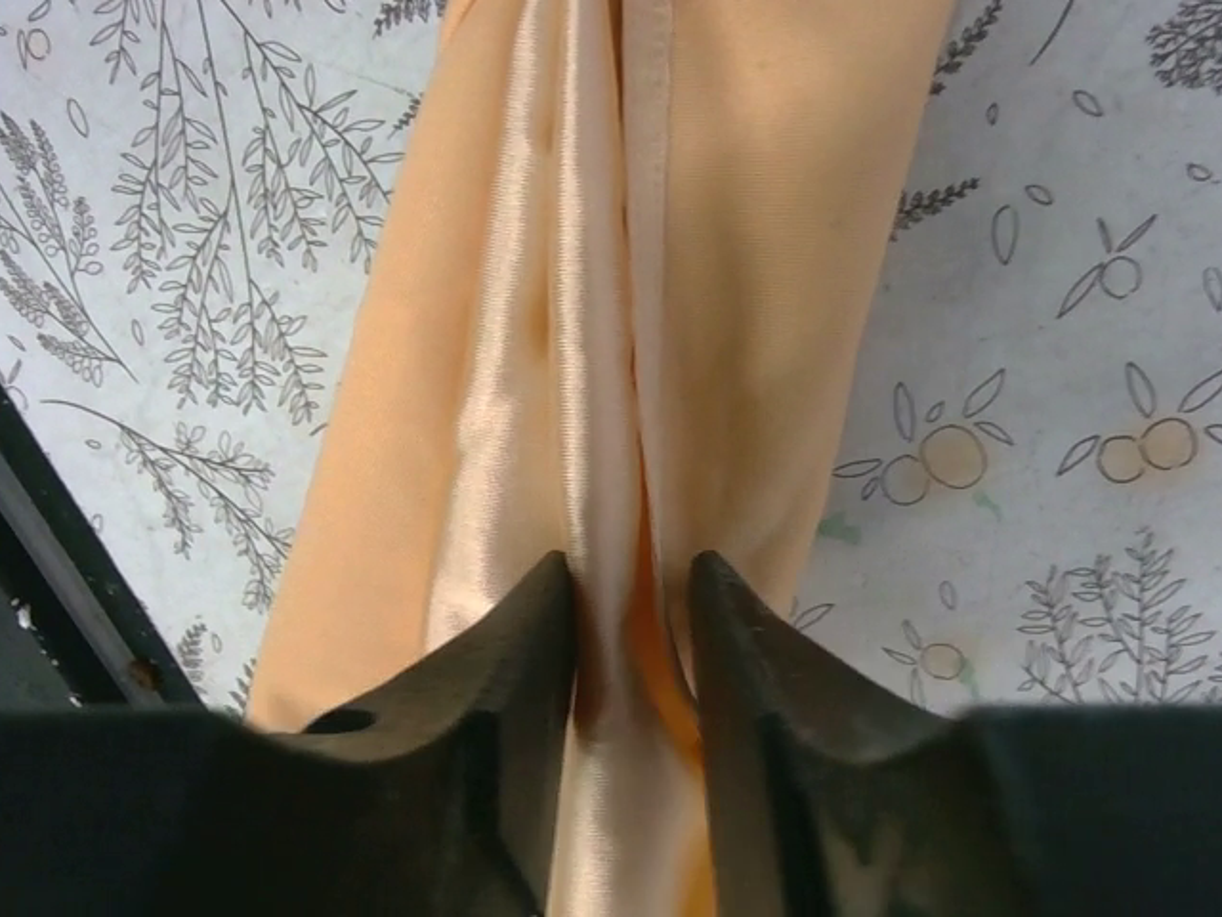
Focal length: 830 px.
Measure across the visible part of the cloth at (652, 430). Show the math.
Actual span ≈ 9.6 cm
Endpoints: (351, 348), (828, 478)
Span in the image = √((828 − 351)² + (478 − 348)²) = 494 px
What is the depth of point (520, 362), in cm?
14.3
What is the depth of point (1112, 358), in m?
0.146
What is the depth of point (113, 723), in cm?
3.4
